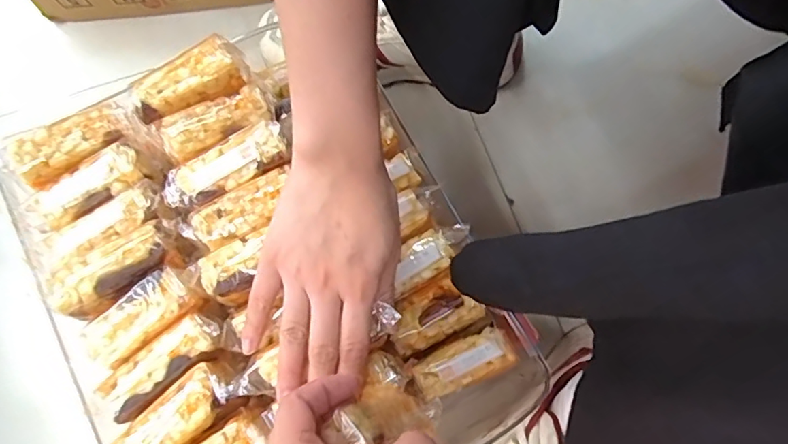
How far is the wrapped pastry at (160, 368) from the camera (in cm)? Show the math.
Edges: (108, 407), (217, 319)
True span ≈ 8.9 cm
Span in the image = √((217 − 108)² + (407 − 319)²) = 140 px
Focal length ≈ 530 px
Distance = focal length × true span / span in the image = 530 × 8.9 / 140 = 33.7 cm
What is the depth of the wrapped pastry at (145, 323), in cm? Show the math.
Edges: (87, 355), (199, 273)
True span ≈ 8.8 cm
Span in the image = √((199 − 87)² + (355 − 273)²) = 139 px
Distance = focal length × true span / span in the image = 530 × 8.8 / 139 = 33.6 cm
